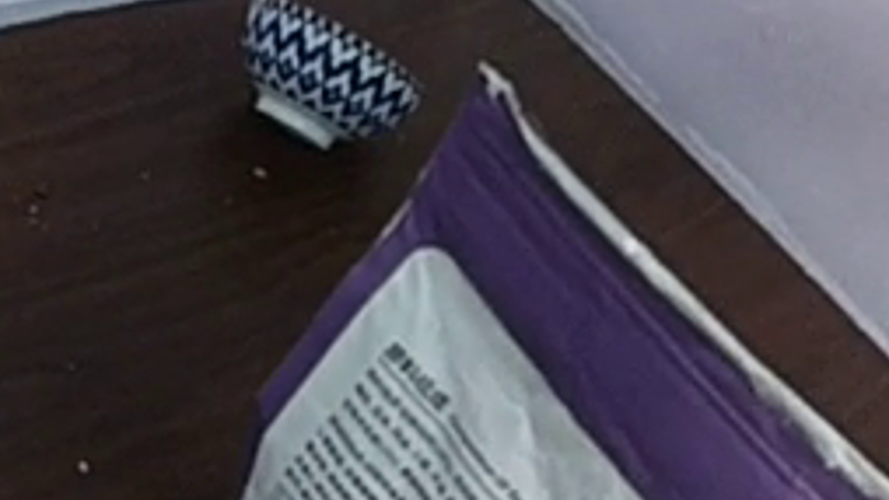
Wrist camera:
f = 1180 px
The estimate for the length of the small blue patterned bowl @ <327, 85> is 98 millimeters.
